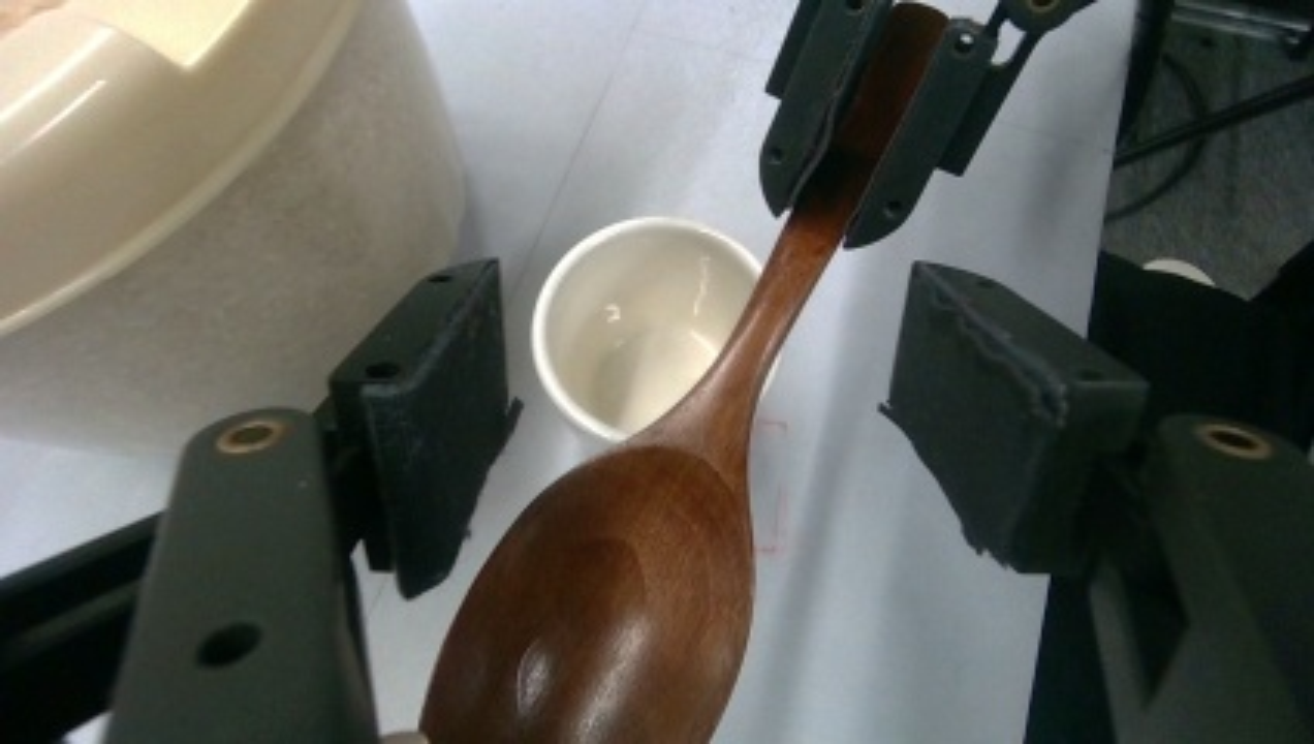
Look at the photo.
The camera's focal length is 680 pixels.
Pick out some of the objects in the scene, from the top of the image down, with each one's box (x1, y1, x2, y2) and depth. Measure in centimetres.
- beige plastic container: [0, 0, 465, 450], 12.7 cm
- white cup: [533, 217, 762, 443], 22.1 cm

